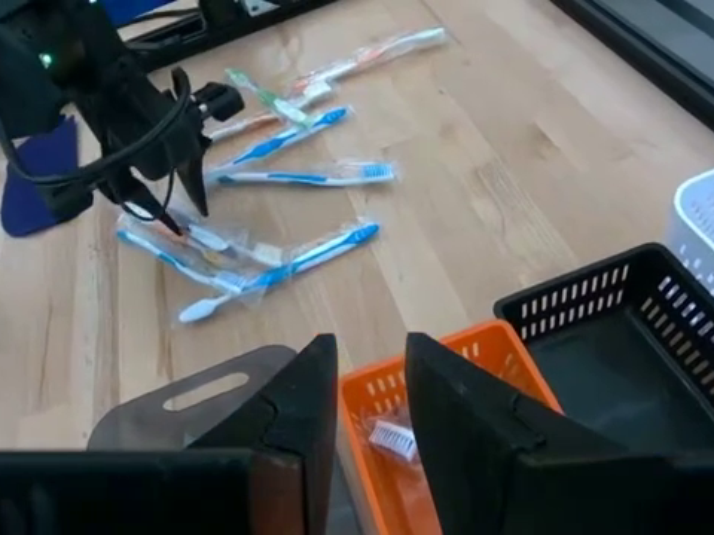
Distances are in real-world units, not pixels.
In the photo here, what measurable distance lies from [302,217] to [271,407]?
0.386 meters

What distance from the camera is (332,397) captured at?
0.081 m

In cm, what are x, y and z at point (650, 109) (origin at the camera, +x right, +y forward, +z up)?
(25.9, 44.3, 14.1)

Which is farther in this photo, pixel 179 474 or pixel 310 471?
pixel 310 471

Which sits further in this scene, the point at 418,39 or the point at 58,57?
the point at 418,39

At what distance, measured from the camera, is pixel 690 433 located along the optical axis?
0.293 meters

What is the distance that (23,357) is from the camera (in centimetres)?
41.1

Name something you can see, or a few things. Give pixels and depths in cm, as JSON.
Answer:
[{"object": "orange bin", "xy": [403, 497], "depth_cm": 29.8}, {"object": "toothbrush", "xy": [391, 436], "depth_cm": 29.1}]

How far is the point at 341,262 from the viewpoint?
1.344 feet

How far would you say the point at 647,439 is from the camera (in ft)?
0.968

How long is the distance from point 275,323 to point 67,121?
464 millimetres

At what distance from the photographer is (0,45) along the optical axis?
0.248 m

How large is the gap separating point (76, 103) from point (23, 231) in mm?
258

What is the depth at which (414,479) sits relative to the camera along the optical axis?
0.990ft

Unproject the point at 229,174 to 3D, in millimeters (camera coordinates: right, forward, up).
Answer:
(-132, 489, 96)

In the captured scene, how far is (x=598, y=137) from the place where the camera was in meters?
0.435

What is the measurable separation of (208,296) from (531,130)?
0.331 meters

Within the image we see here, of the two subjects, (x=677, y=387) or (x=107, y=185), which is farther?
(x=107, y=185)
